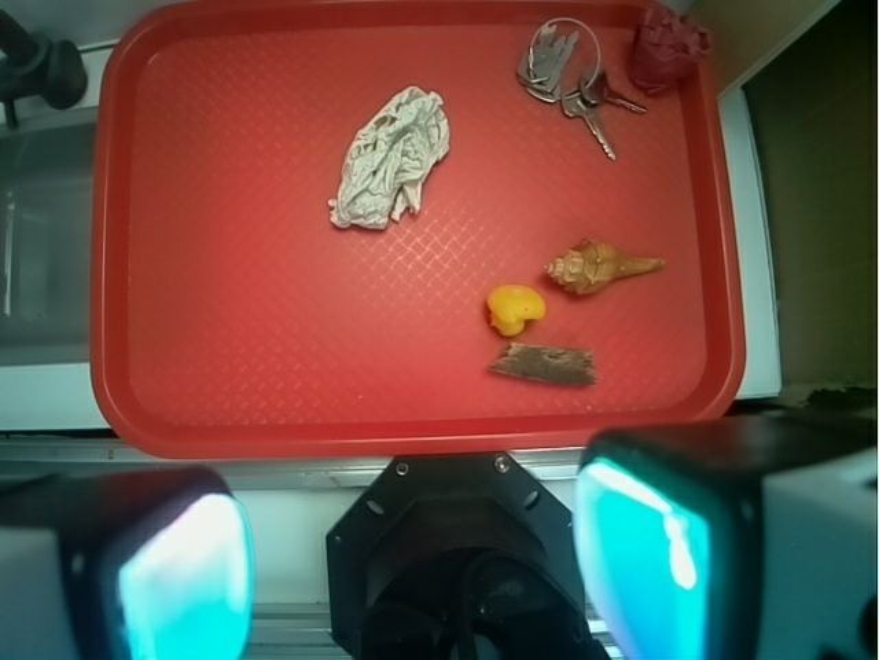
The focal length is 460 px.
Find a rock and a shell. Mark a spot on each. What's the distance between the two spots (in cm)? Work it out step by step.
Rock: pixel (545, 363), depth: about 27.3 cm
Shell: pixel (600, 267), depth: about 26.4 cm
Difference across the image: about 6.4 cm
Depth difference = 27.3 - 26.4 = 0.9 cm
Distance = sqrt(difference across the image^2 + depth difference^2) = sqrt(6.4^2 + 0.9^2) = 6.5 cm
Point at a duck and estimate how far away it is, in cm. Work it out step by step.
Position in the image: (515, 310)
Edge pixels: (489, 323), (537, 291)
Span in the image = sqrt((537 - 489)^2 + (323 - 291)^2) = 58 px
Real span: about 3.4 cm
Distance from the camera = focal length * real span / span in the image = 460 * 3.4 / 58 = 27.0 cm
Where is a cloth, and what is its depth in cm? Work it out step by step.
Position in the image: (392, 158)
Edge pixels: (360, 226), (427, 92)
Span in the image = sqrt((427 - 360)^2 + (226 - 92)^2) = 150 px
Real span: about 8.8 cm
Distance from the camera = focal length * real span / span in the image = 460 * 8.8 / 150 = 27.0 cm
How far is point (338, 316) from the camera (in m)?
0.286
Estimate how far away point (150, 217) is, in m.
0.288
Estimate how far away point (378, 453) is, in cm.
26.6
